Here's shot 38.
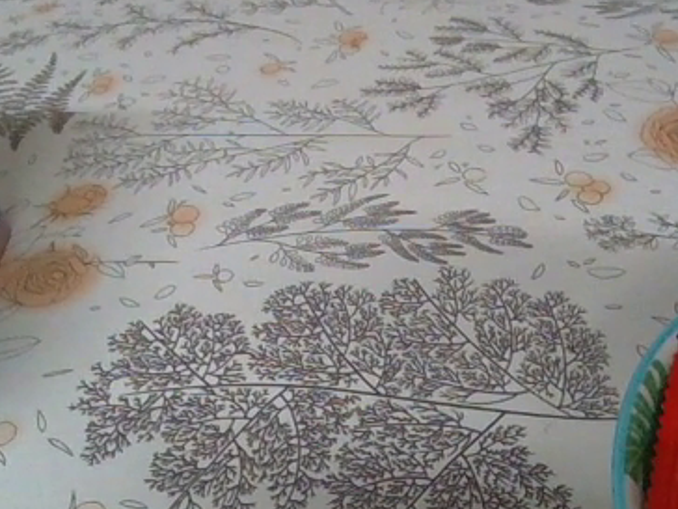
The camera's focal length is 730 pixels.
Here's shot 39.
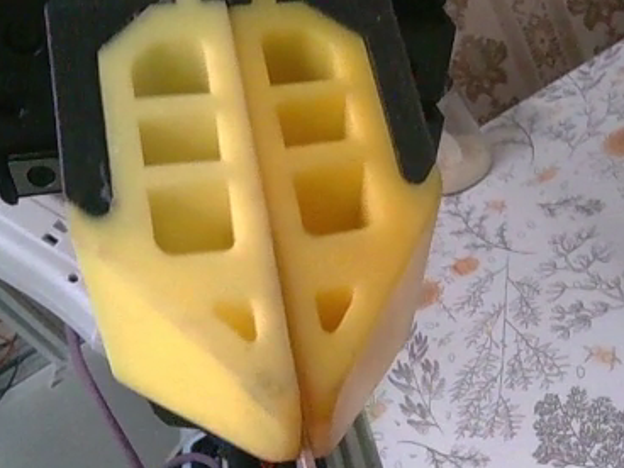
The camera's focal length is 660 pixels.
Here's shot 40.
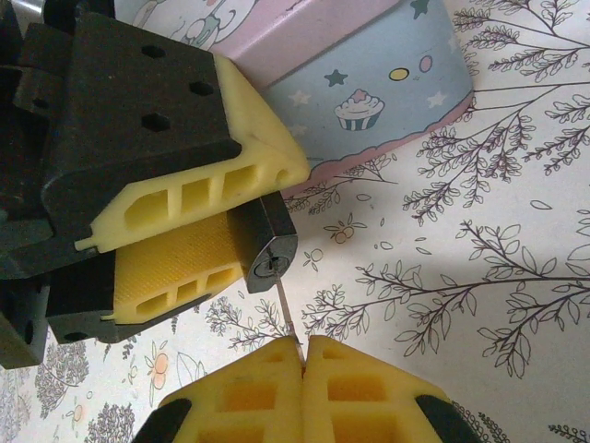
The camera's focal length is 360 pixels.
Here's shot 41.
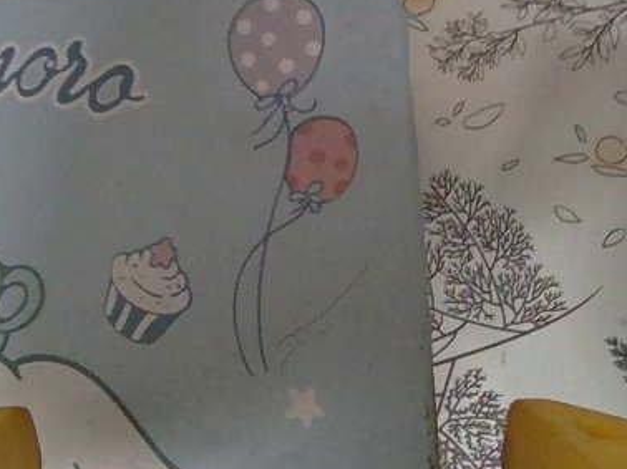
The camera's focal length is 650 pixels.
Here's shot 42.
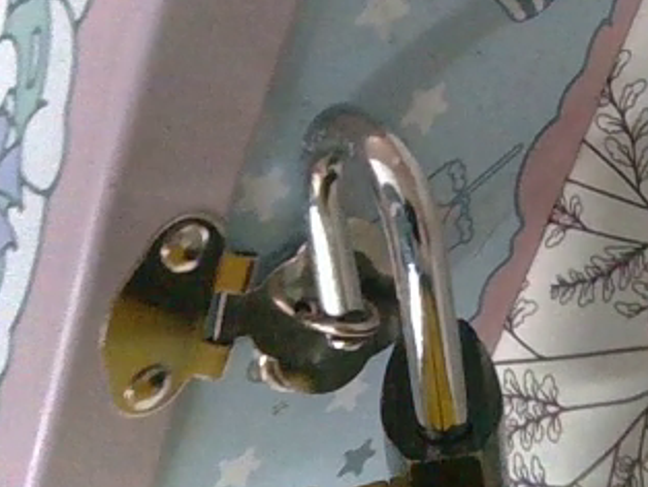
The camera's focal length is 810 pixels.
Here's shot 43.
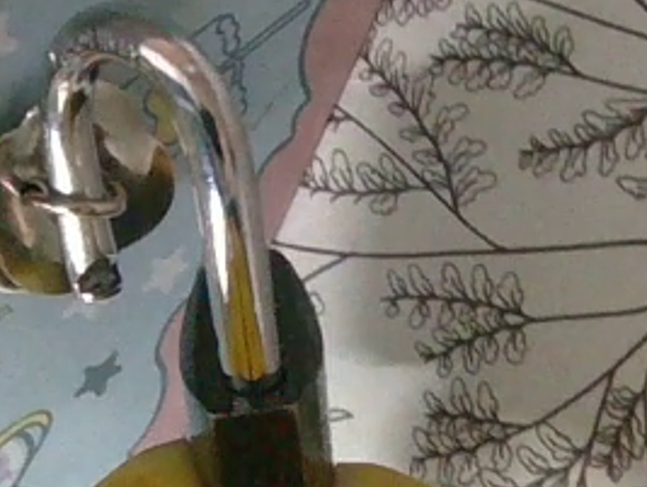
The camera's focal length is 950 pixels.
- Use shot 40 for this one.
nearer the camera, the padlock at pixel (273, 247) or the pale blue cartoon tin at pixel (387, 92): padlock
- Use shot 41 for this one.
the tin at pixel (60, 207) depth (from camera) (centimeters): 10.3
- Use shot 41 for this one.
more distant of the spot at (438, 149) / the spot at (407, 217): spot at (438, 149)
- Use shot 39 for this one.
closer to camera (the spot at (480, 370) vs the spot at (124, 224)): spot at (124, 224)
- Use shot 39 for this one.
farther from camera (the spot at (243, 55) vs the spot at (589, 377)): spot at (589, 377)
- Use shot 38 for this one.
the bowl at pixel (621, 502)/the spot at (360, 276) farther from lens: spot at (360, 276)
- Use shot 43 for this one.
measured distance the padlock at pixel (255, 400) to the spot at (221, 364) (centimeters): 0.4
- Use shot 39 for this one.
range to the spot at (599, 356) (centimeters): 38.1
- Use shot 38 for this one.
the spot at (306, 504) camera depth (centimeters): 18.6
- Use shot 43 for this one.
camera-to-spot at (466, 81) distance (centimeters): 11.4
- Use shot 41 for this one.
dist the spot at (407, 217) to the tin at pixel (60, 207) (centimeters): 5.5
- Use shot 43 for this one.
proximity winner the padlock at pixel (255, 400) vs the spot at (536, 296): padlock at pixel (255, 400)
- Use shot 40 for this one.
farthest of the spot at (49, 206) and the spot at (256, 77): spot at (256, 77)
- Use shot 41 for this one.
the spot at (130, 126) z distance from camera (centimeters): 10.2
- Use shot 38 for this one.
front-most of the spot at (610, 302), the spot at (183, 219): spot at (610, 302)
